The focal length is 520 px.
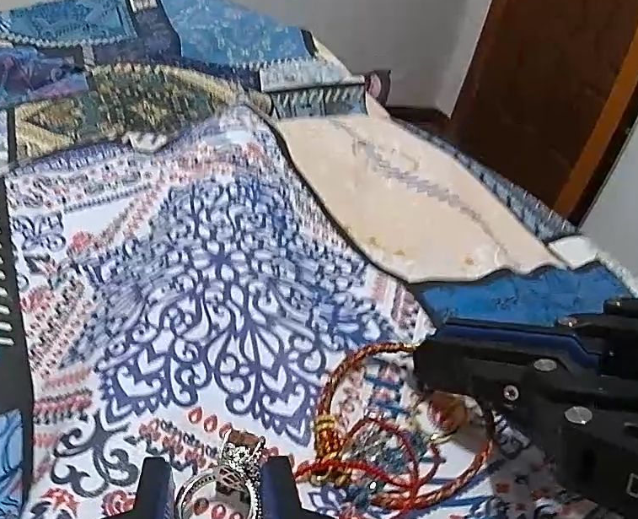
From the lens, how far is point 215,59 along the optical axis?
2.088 ft

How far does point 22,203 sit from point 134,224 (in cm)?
7.4

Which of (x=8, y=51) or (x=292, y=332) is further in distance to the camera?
(x=8, y=51)

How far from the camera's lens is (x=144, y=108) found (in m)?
0.423

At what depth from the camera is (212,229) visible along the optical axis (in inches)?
8.00

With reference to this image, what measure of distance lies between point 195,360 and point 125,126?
0.298m

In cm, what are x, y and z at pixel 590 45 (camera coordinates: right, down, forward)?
(100.6, -79.8, 158.1)

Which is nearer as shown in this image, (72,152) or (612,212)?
(72,152)

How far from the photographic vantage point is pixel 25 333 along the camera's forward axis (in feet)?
0.635

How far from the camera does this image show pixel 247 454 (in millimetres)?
140

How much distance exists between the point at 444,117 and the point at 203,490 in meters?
2.405

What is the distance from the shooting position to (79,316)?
0.194m

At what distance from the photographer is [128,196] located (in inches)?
10.37

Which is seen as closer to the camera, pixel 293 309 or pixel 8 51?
pixel 293 309

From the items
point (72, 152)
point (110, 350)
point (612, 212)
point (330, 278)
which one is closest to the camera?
point (110, 350)

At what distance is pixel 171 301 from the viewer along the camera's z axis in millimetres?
170

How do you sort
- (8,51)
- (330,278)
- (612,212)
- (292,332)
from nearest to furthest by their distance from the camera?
1. (292,332)
2. (330,278)
3. (8,51)
4. (612,212)

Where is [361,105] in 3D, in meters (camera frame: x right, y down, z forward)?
(0.057, -0.189, 0.616)

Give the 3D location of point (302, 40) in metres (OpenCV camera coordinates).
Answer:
(-0.012, -0.329, 0.730)

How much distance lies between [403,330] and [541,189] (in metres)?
1.898

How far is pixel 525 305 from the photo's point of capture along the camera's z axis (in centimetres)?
23.9

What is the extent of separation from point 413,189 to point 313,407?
8.42 inches

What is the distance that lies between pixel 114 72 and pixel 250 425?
41.6 centimetres
